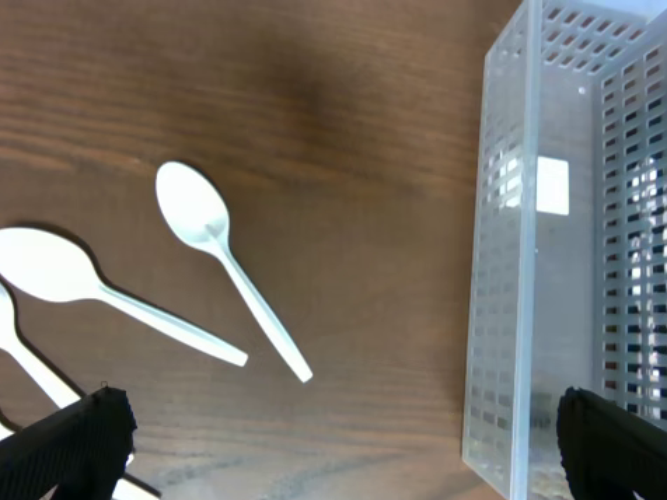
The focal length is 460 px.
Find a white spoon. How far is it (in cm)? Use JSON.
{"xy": [191, 203], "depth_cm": 30.4}
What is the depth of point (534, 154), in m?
0.268
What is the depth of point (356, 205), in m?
0.332
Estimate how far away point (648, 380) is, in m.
0.300
